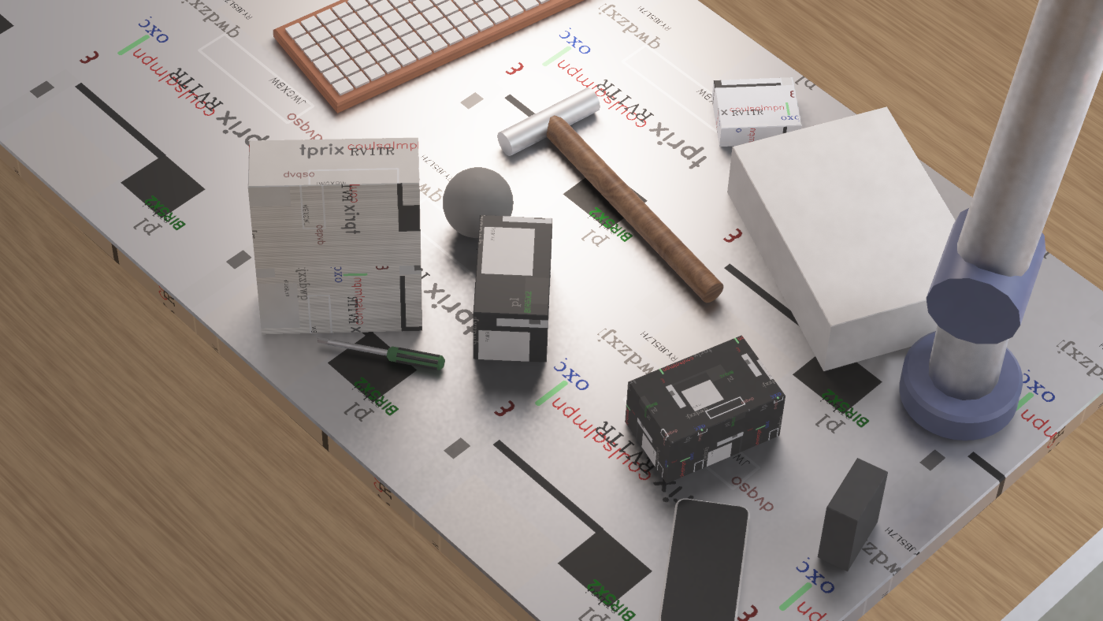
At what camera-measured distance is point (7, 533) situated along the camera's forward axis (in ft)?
10.99

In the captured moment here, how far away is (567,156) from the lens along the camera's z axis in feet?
8.96

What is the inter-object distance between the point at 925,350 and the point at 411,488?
1.647 feet

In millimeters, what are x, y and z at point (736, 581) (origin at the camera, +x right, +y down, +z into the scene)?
(165, 242, 2423)

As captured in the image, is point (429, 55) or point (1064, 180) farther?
point (1064, 180)

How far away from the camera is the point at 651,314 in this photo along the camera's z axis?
262.4cm

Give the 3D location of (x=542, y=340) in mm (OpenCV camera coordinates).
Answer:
(-9, 28, 2557)

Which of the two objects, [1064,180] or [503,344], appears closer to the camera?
[503,344]

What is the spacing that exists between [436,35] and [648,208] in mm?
323

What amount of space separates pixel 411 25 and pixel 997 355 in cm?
74.1

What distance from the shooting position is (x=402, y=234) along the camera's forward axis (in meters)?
2.49

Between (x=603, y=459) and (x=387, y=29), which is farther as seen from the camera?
(x=387, y=29)

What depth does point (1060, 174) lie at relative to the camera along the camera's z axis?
7.506 ft

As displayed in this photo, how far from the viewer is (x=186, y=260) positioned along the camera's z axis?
104.41 inches

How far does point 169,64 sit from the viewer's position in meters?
2.82

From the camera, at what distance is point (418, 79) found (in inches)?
110.75

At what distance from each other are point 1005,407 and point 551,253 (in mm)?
450
